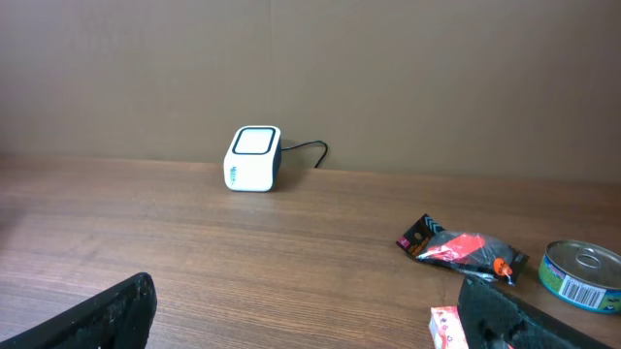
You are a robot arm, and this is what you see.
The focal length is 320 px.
To be in line with the can, the fingertips should slide 284 mm right.
Looking down the gripper's axis, the fingertips are behind the can by 186 mm.
